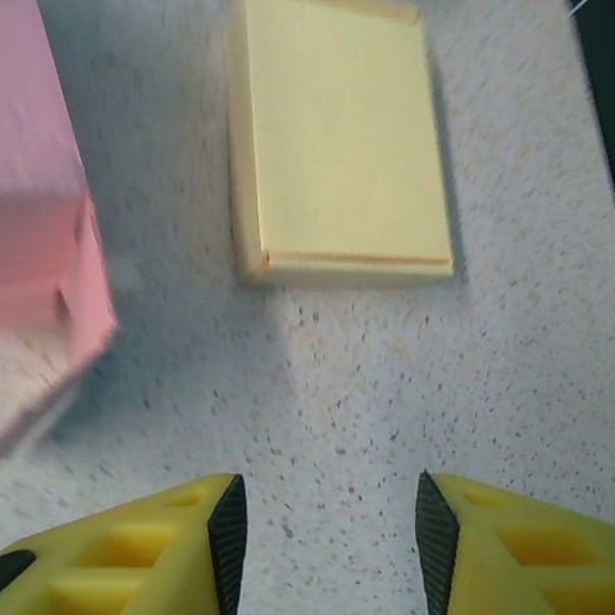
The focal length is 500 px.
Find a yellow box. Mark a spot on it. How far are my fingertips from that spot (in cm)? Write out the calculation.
Where the fingertips would meet: pixel (332, 499), depth ≈ 9.3 cm
Yellow box: pixel (342, 141), depth ≈ 24.8 cm
Forward = object depth - fingertip depth = 24.8 - 9.3 = 15.5 cm
Right of the fingertips ≈ 0.8 cm
Down from the fingertips ≈ -11.9 cm
Distance = √(forward² + right² + down²) = √(15.5² + 0.8² + (-11.9)²) = 19.6 cm
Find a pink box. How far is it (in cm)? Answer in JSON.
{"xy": [1, 218], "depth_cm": 14.2}
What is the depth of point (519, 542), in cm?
6.9
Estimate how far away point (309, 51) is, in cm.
25.1
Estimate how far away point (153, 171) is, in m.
0.254
